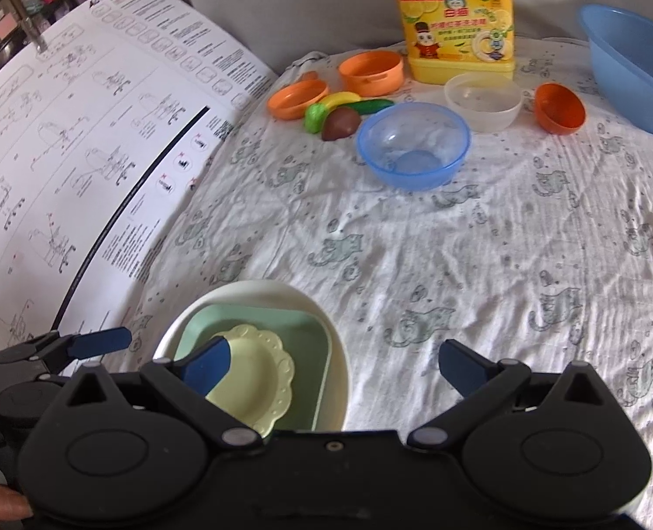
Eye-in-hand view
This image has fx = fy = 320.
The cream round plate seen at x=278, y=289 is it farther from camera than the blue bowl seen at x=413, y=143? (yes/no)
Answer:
no
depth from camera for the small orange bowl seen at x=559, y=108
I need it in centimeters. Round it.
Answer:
Somewhere near 27 centimeters.
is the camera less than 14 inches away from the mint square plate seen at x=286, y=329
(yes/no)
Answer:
yes
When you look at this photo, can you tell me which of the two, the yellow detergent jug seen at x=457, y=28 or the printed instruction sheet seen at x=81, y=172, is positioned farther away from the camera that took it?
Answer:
The printed instruction sheet, I'd say.
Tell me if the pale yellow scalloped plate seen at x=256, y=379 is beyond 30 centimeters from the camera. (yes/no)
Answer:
no
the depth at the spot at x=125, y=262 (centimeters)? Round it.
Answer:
The camera is 38 centimeters from the spot at x=125, y=262.
